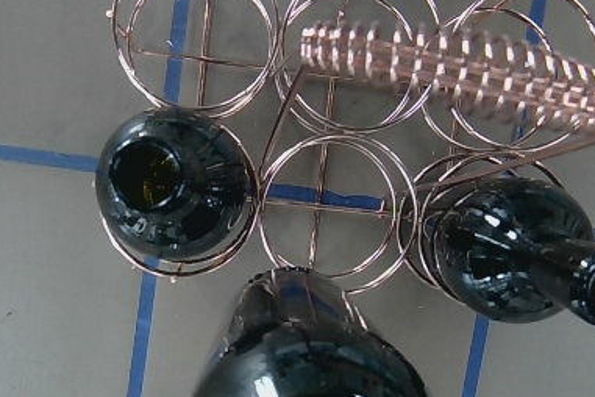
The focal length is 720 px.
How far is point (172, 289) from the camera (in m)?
0.501
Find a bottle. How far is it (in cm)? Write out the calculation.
Location: (513, 249)
Edge pixels: (490, 316), (583, 210)
Apparent size = √((583 − 490)² + (316 − 210)²) = 141 px
Real size ≈ 6.5 cm
Distance = focal length × real size ÷ apparent size = 720 × 6.5 ÷ 141 = 33.2 cm
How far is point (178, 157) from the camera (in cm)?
24.1
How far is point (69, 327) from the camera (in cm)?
50.2
